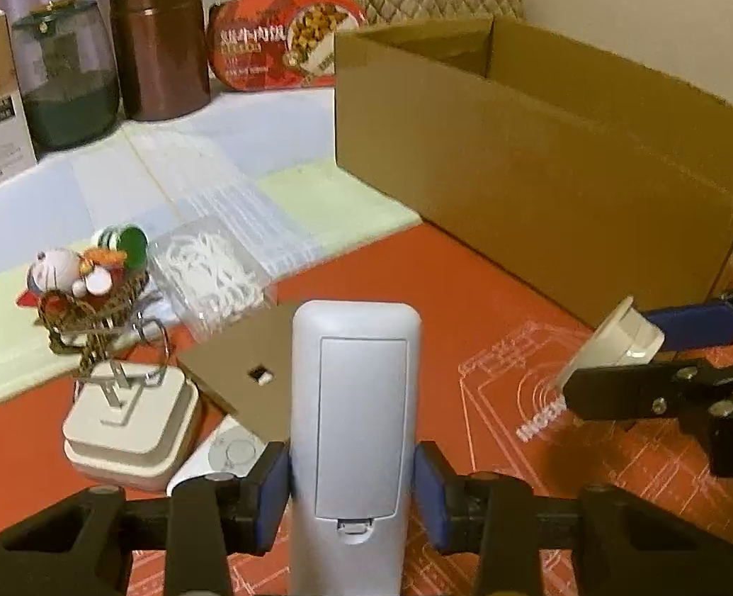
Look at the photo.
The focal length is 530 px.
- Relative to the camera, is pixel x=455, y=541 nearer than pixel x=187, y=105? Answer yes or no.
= yes
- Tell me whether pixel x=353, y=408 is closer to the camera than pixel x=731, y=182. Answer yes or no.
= yes
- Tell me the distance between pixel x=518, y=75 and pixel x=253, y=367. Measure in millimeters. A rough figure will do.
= 428
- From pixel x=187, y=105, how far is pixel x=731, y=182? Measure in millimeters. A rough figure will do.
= 580
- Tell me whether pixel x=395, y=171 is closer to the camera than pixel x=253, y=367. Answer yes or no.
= no
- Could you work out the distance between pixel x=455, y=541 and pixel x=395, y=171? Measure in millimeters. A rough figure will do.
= 353
